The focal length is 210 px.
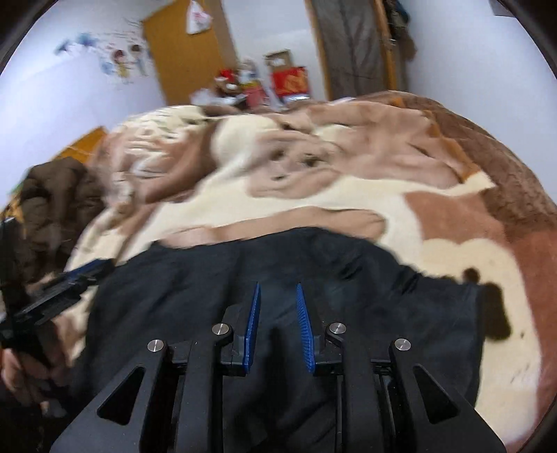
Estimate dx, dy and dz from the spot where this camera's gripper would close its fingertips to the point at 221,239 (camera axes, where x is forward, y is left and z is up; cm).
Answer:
(21.2, 9.1, 2.8)

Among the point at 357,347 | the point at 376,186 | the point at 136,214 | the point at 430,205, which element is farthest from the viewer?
the point at 136,214

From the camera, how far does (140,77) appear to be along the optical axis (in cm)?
142.2

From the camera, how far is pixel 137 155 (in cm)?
52.3

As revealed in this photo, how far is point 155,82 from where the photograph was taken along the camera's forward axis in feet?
5.385

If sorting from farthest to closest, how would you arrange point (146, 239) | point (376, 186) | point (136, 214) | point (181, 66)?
point (181, 66) → point (136, 214) → point (146, 239) → point (376, 186)

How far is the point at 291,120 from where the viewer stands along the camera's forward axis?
0.510 metres

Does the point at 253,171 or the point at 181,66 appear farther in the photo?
the point at 181,66

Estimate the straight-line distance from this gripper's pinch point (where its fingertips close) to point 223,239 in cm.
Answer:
23.0

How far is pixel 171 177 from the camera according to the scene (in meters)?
0.522

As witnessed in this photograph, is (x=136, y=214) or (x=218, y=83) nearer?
(x=136, y=214)

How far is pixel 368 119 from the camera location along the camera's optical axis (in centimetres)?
48.9

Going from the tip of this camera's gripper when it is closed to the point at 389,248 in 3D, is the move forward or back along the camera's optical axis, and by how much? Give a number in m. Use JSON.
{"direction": "forward", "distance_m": 0.111}

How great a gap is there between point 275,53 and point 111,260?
8.460ft

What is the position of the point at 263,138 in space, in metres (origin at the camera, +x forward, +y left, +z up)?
(0.477, 0.032, 0.231)

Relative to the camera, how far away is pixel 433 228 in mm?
235

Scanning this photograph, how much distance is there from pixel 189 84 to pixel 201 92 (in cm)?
40.2

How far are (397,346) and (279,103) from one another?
2.603m

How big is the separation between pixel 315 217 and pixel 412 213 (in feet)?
0.481

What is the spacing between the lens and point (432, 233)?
231 millimetres

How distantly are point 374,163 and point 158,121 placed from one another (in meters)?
0.673

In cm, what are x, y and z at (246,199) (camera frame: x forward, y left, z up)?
(42.9, 6.1, 7.2)

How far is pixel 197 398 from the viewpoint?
0.043m

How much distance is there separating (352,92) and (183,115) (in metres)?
2.516

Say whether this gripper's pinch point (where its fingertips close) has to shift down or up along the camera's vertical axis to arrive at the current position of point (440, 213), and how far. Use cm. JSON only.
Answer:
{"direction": "up", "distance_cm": 6.8}

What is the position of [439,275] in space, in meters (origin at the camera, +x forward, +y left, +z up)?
(0.193, -0.189, -0.047)

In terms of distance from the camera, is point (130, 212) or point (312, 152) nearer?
point (312, 152)
